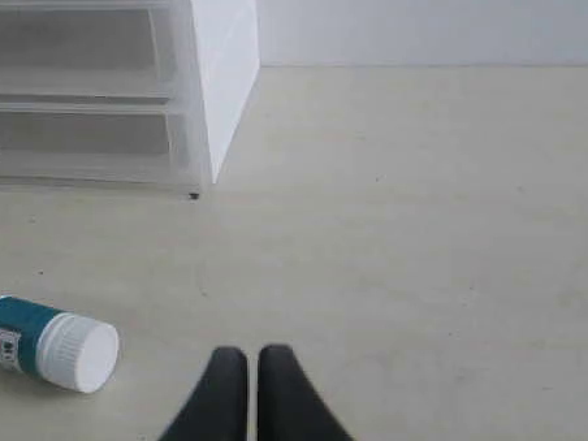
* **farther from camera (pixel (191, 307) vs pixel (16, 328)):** pixel (191, 307)
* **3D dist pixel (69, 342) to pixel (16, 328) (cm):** 3.2
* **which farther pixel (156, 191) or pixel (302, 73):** pixel (302, 73)
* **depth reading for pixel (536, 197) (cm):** 45.9
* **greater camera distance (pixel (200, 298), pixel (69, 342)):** pixel (200, 298)
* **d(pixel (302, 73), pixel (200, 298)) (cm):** 34.3
